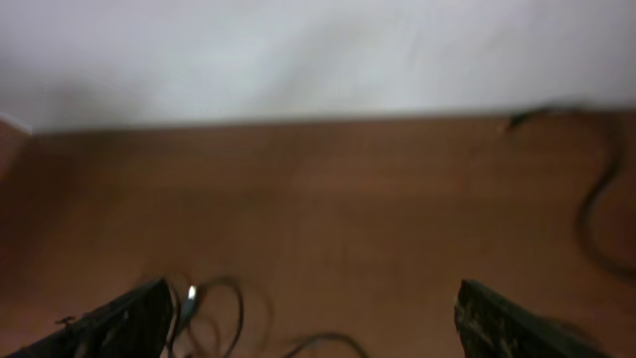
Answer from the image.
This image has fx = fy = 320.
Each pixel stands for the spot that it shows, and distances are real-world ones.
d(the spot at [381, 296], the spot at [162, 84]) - 53.4 centimeters
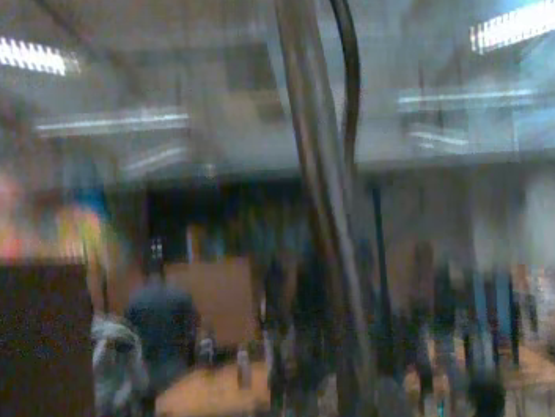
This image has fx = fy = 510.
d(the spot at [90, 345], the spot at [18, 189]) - 301.3 centimeters
